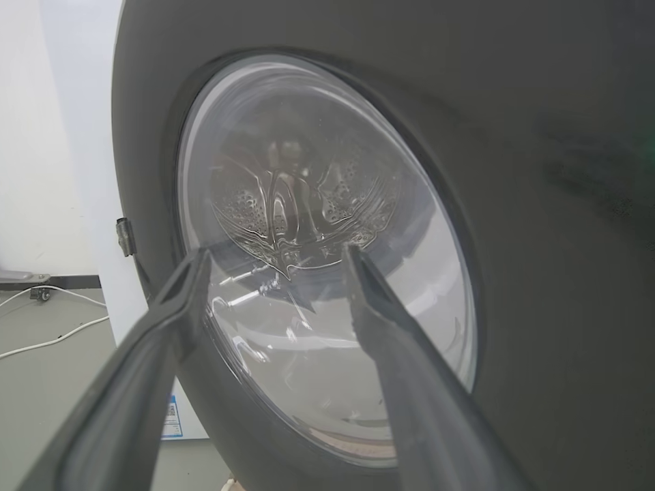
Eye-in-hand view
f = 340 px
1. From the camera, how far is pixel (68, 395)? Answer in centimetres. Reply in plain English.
From the lens, pixel (68, 395) is about 67cm away.
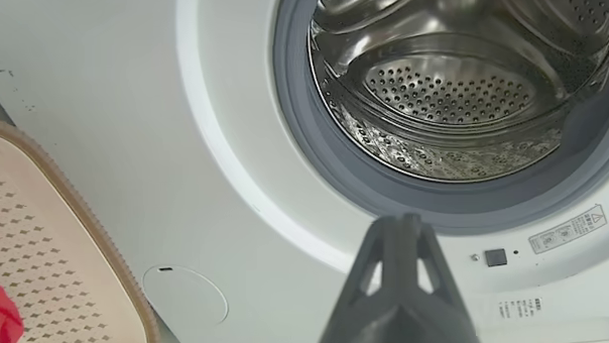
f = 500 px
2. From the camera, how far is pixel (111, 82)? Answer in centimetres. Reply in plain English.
From the lens, pixel (111, 82) is about 51cm away.
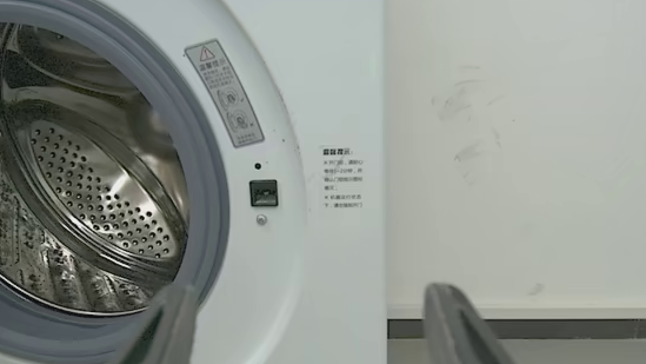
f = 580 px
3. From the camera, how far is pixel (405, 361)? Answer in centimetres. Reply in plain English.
From the lens, pixel (405, 361) is about 104cm away.
